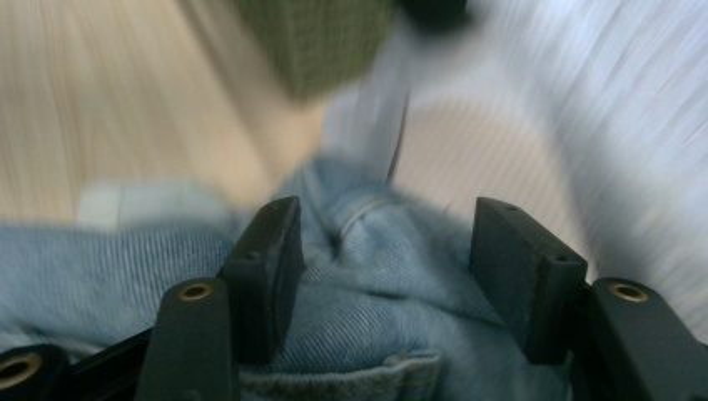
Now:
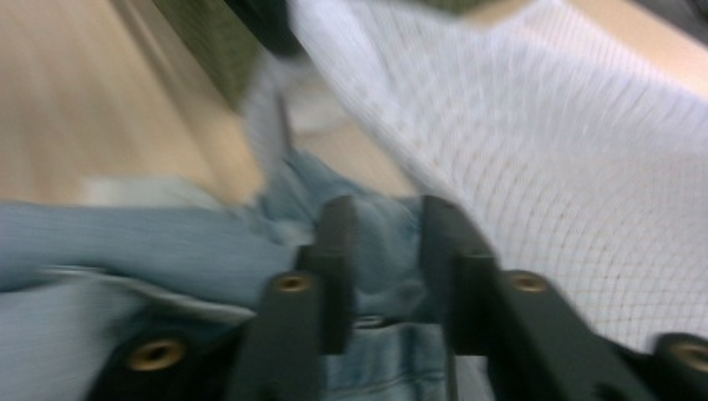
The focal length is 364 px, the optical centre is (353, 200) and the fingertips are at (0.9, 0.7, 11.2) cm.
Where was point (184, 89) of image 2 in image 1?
[241, 78]
